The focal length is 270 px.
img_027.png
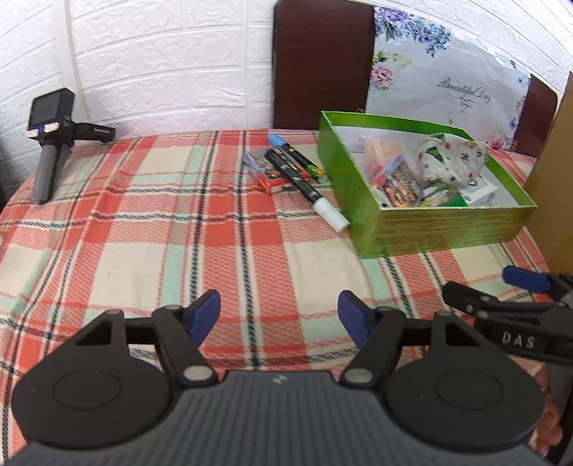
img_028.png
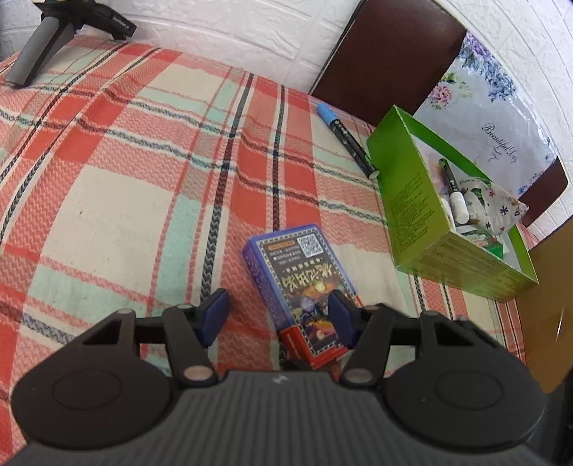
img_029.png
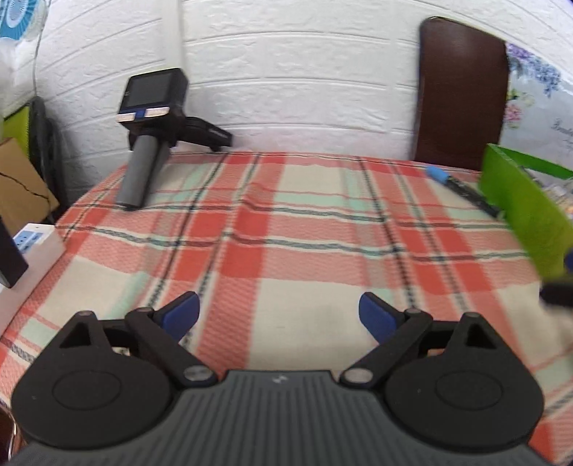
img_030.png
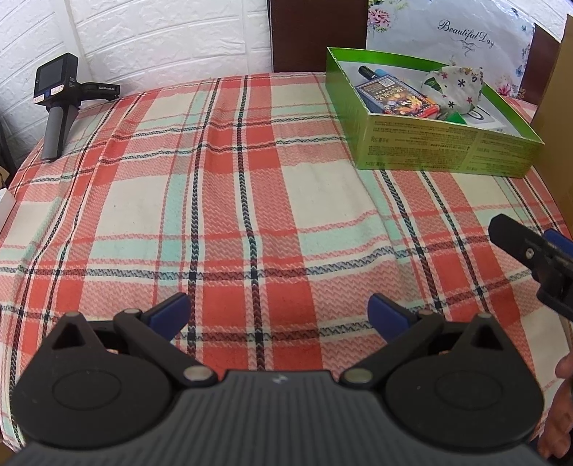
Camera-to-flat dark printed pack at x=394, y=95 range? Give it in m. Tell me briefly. Estimated at 0.265 metres.
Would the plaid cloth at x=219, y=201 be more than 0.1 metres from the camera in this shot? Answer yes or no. yes
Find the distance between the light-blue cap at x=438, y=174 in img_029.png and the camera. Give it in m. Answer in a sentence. It's 0.333 metres away.
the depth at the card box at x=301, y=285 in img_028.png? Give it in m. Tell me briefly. About 0.168 metres from the camera.
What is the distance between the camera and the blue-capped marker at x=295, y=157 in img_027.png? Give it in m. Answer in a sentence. That's 0.367 metres.
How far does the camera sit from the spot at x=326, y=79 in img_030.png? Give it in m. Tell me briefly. Around 0.373 metres.
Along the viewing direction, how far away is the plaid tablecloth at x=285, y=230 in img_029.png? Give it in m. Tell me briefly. Close to 0.240 metres.
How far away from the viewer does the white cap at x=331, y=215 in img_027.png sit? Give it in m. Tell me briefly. Approximately 0.287 metres.
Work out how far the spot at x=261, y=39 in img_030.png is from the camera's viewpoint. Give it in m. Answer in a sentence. I'd estimate 0.399 metres.
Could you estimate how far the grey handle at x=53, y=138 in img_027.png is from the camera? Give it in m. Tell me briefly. 0.287 metres or so.
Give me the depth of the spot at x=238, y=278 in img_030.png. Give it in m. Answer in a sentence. The spot at x=238, y=278 in img_030.png sits about 0.205 metres away.
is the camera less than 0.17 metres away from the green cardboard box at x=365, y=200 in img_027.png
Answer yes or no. no
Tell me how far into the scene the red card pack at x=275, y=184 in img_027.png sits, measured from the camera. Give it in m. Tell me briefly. 0.320 metres, roughly.
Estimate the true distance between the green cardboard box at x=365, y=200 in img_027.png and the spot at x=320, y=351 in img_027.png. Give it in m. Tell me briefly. 0.141 metres
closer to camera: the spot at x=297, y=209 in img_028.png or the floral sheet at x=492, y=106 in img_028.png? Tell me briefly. The spot at x=297, y=209 in img_028.png, it seems.
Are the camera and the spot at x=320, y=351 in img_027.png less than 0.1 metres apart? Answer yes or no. no
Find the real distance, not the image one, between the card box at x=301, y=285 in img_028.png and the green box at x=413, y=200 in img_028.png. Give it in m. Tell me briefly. Approximately 0.144 metres.
